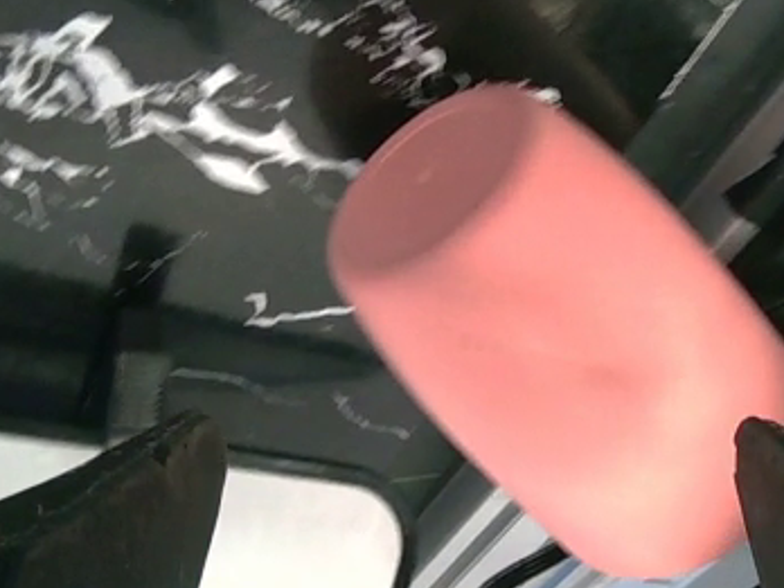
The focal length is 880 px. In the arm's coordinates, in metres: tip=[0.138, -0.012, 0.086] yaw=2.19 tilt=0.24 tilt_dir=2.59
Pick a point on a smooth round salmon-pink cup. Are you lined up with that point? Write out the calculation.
Smooth round salmon-pink cup: at (528, 284)
Where the gripper would land: (464, 359)
Offset right in the picture ≈ 0.013 m
Offset up in the picture ≈ 0.014 m
Picture right, in the arm's axes = (cos(yaw), sin(yaw)) = (cos(2.19), sin(2.19)) = (-0.580, 0.814)
Picture up, in the arm's axes = (-sin(yaw), cos(yaw)) = (-0.814, -0.580)
Move = offset right * picture right + offset up * picture up = 0.013 * (-0.580, 0.814) + 0.014 * (-0.814, -0.580) = (-0.019, 0.002) m
Target = tip + move = (0.138, -0.012) + (-0.019, 0.002) = (0.119, -0.010) m
Length of the move = sqrt((-0.019)^2 + 0.002^2) = 0.019 m
Lined up (within 0.02 m)? 0.019 < 0.02, so yes
